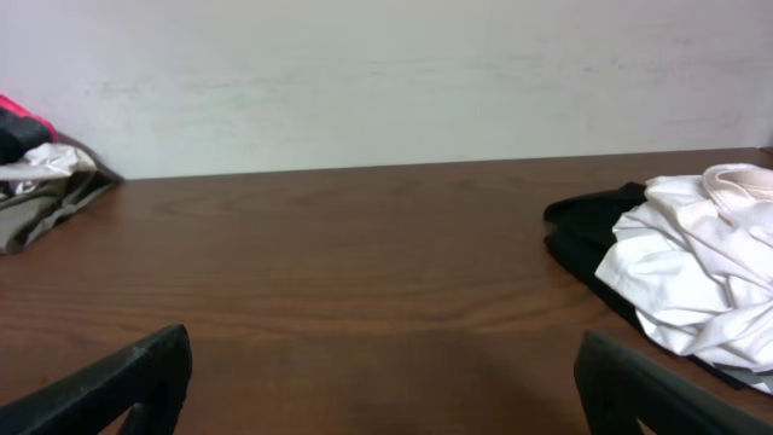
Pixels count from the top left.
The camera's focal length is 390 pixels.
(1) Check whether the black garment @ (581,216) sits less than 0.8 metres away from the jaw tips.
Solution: yes
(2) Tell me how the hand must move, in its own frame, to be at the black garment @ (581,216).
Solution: 0.194 metres right, 0.090 metres down, 0.280 metres forward
